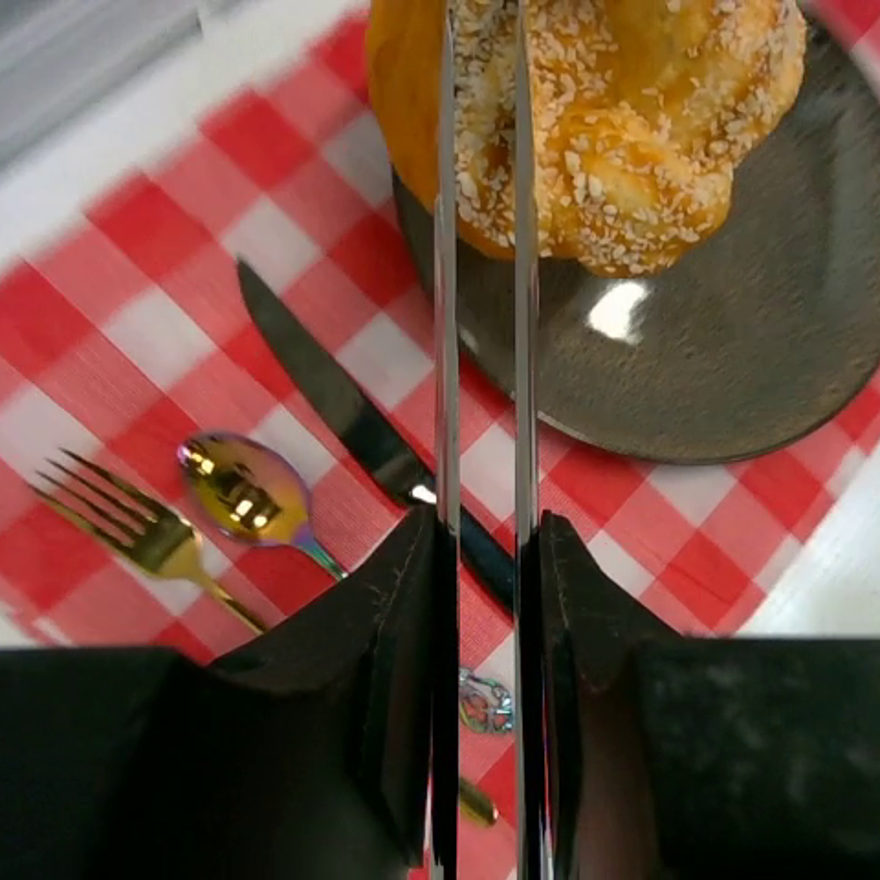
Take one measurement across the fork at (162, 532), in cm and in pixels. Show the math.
Real span ≈ 2.5 cm
Opposite edges: (137, 569), (177, 512)
Span in pixels = √((177 - 137)² + (569 - 512)²) = 70 px
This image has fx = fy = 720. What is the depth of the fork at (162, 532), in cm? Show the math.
Distance from the camera = focal length × real span / span in pixels = 720 × 2.5 / 70 = 25.7 cm
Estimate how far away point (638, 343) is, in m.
0.31
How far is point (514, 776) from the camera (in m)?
0.28
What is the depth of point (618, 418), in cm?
29.6
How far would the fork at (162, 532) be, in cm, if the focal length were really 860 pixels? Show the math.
Distance from the camera = focal length × real span / span in pixels = 860 × 2.5 / 70 = 30.7 cm
